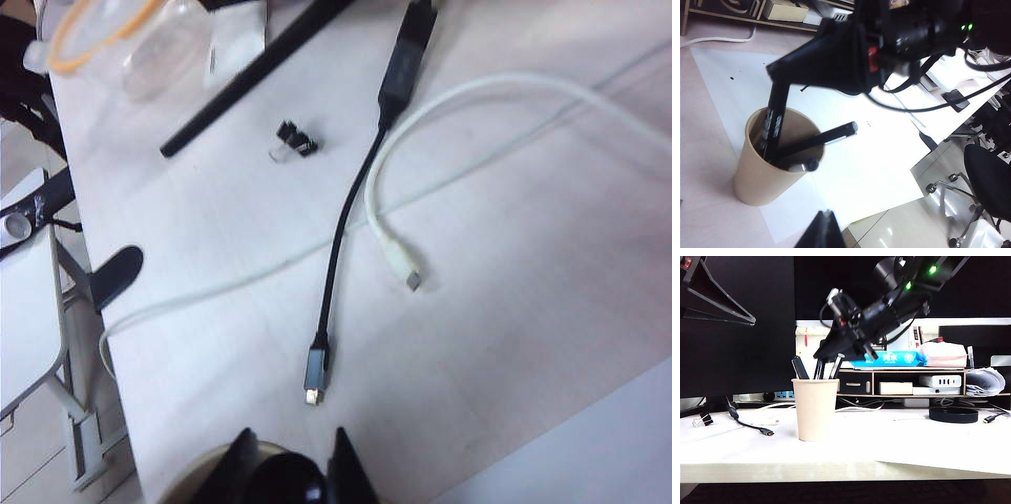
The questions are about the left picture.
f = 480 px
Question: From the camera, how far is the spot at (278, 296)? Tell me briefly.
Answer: About 29.0 centimeters.

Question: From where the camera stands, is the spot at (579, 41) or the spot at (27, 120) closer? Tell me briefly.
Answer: Pretty sure it's the spot at (579, 41).

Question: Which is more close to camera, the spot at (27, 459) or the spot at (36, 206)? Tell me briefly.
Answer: The spot at (36, 206).

